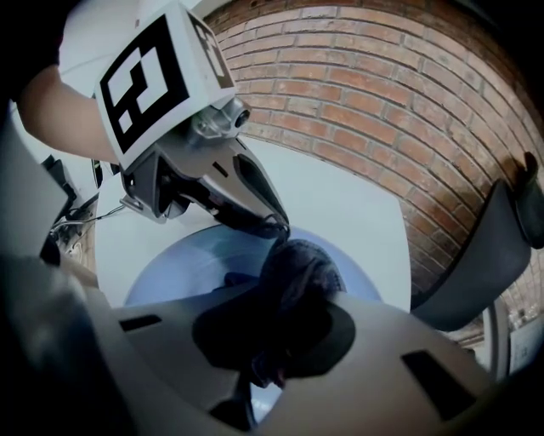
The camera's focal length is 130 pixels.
### Tell which is farther away: the spot at pixel (275, 103) or the spot at pixel (367, 161). Tell me briefly.
That's the spot at pixel (275, 103).

### Which is the more faraway one, the spot at pixel (365, 200) or the spot at pixel (351, 239)? Tell me briefly.
Probably the spot at pixel (365, 200).

### Depth of the spot at pixel (377, 232) from the viewer? Give it in cm. Tell me briefly.
Maybe 21.1 cm.

### Please compute the straight-line distance between the spot at pixel (367, 161) and the spot at pixel (371, 218). Give it in cm. Tell me briefly.
Approximately 21.0 cm.

### Can you tell how far the spot at pixel (302, 130) is from the camera? Give it in cm. Tell me briefly.
The spot at pixel (302, 130) sits about 39.2 cm away.

### From this vantage point, how far off is the spot at pixel (371, 218)? Give it in cm. Tell me briefly.
The spot at pixel (371, 218) sits about 23.8 cm away.

